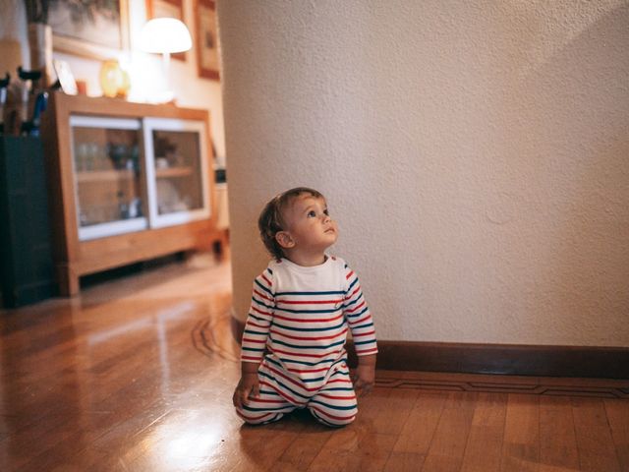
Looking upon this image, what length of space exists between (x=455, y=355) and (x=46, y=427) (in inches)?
42.2

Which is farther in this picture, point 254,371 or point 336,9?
point 336,9

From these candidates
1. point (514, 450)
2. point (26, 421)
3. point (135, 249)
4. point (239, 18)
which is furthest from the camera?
point (135, 249)

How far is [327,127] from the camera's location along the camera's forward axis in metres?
1.91

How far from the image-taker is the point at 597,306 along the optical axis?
5.81 feet

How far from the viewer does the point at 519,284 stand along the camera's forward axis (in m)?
1.81

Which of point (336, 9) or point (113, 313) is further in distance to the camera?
point (113, 313)

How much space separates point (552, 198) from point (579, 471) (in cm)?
75

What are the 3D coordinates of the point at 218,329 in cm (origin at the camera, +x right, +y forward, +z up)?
(-35, 245, -34)

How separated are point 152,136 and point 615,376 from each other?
285cm

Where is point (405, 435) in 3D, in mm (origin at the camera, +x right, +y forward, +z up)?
(199, 1461, -436)

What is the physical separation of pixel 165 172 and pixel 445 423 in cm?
287

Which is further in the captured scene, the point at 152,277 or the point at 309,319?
the point at 152,277

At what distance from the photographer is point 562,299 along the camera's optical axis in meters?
1.79

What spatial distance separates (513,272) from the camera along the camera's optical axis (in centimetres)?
181

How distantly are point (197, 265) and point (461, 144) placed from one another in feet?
8.21

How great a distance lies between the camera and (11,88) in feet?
9.90

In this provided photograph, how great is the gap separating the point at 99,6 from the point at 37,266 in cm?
173

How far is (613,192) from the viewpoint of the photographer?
1.73 metres

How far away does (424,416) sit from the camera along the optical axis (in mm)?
1564

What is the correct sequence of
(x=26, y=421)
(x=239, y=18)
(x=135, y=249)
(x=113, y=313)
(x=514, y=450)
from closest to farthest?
(x=514, y=450) → (x=26, y=421) → (x=239, y=18) → (x=113, y=313) → (x=135, y=249)

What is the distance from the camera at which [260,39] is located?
1.95m

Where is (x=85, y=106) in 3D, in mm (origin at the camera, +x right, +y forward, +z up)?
(-1107, 3219, 624)
